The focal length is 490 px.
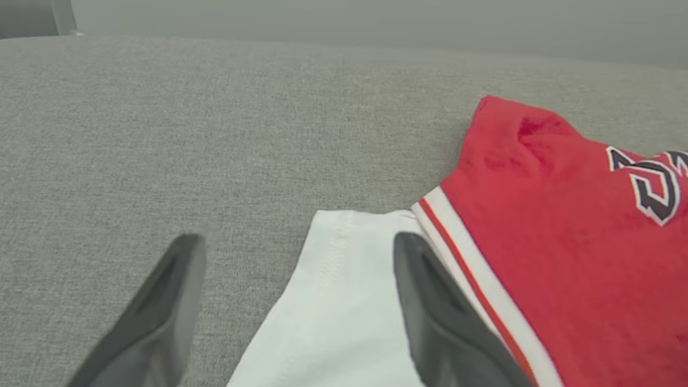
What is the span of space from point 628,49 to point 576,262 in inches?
22.69

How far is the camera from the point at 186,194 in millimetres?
246

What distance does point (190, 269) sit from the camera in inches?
3.54

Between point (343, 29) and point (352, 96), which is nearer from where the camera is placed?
point (352, 96)

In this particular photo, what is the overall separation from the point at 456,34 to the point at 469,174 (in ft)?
1.52

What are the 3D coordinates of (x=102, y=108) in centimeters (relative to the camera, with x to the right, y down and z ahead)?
(-15.7, -5.6, 29.9)

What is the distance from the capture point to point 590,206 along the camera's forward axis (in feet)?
0.78

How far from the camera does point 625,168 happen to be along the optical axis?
0.25 metres

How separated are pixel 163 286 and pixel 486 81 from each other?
1.124 ft

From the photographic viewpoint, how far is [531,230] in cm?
23.2

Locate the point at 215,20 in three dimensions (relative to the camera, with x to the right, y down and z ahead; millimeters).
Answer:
(-171, -231, 636)

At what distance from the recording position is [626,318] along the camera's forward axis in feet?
0.68

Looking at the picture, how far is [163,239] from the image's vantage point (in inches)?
8.73

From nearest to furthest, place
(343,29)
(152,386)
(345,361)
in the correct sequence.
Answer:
(152,386) → (345,361) → (343,29)

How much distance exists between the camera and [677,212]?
0.789ft

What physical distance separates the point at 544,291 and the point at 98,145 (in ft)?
0.80

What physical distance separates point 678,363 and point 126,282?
22.6 centimetres

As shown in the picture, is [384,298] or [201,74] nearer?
[384,298]

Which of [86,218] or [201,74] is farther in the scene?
[201,74]

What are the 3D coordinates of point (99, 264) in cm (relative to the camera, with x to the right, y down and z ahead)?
(-11.1, 3.2, 20.7)

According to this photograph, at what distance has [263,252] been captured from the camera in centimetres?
22.3

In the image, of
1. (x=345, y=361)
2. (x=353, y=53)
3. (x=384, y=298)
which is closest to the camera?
(x=345, y=361)

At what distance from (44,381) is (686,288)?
10.37 inches
